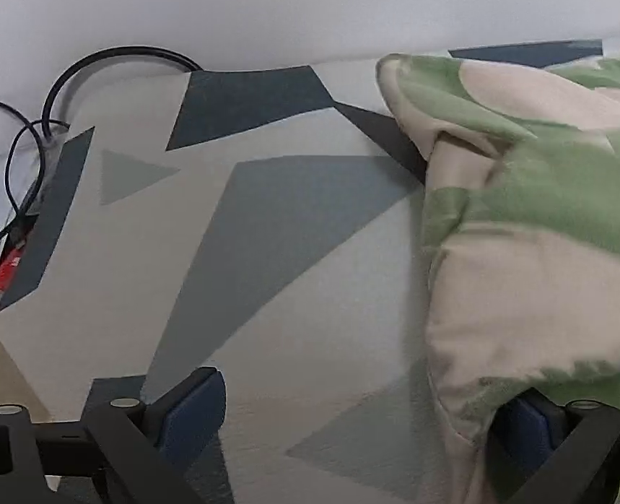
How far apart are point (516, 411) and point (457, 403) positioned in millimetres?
25

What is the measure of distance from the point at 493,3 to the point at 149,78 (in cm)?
25.1

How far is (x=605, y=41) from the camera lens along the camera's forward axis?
0.320 m

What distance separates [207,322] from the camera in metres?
0.218

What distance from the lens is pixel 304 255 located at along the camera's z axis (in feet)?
0.750

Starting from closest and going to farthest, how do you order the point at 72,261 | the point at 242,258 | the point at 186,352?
the point at 186,352 < the point at 242,258 < the point at 72,261

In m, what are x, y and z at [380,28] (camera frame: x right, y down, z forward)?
(0.046, -0.154, 0.350)

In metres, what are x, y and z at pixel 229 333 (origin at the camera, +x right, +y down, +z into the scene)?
(-0.032, 0.032, 0.209)

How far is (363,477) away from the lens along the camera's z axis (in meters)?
0.151

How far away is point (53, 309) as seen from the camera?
0.252 m

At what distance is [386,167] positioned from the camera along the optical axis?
10.21 inches

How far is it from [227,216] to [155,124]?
0.122 meters

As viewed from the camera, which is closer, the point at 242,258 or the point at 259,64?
the point at 242,258

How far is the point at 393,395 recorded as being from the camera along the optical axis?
6.64 inches

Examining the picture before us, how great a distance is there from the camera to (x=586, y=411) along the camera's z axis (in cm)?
9.4

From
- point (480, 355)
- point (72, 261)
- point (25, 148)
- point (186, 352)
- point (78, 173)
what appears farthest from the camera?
point (25, 148)

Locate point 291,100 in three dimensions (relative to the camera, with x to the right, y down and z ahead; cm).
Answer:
(-1.3, -9.5, 33.3)

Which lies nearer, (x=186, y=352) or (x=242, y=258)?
(x=186, y=352)

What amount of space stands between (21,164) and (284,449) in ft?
1.041

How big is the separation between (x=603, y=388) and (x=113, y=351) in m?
0.191

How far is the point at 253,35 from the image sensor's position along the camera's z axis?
0.360m

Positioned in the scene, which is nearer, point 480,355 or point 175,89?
point 480,355

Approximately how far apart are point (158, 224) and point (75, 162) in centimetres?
10.9
